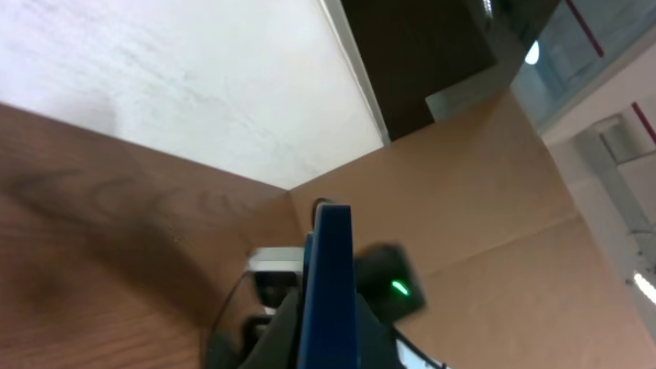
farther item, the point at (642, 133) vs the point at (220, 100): the point at (642, 133)
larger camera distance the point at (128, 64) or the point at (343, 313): the point at (128, 64)
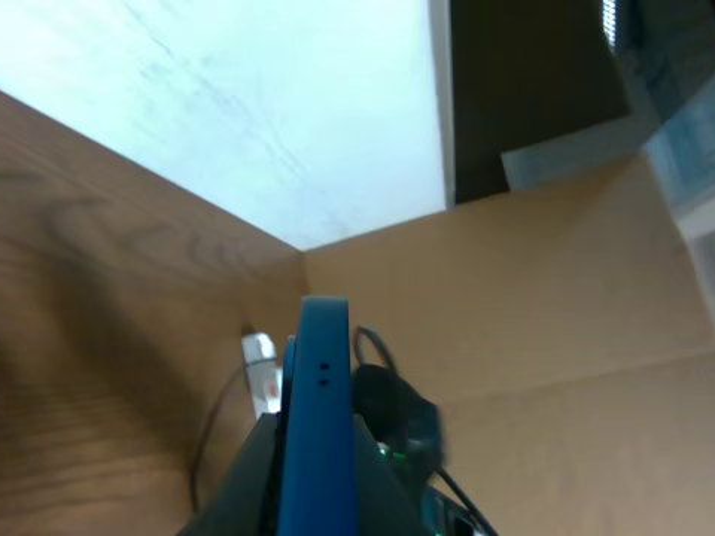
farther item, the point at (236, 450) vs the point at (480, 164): the point at (480, 164)
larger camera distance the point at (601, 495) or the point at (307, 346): the point at (601, 495)
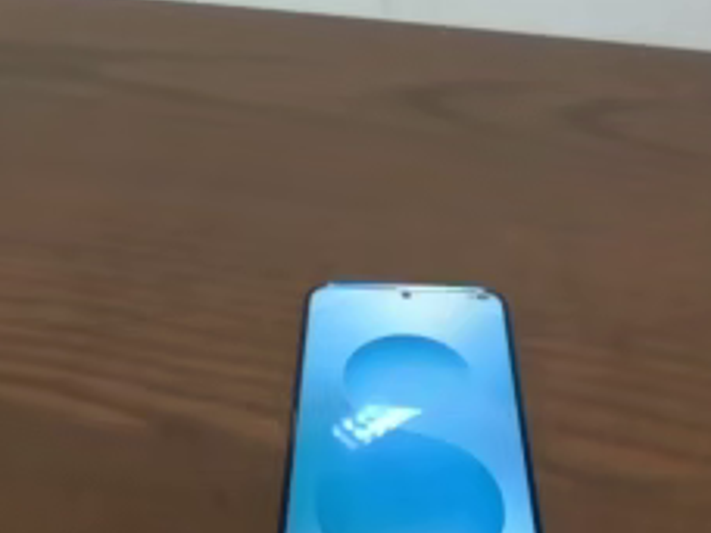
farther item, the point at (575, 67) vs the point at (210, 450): the point at (575, 67)
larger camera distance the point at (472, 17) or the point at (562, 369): the point at (472, 17)
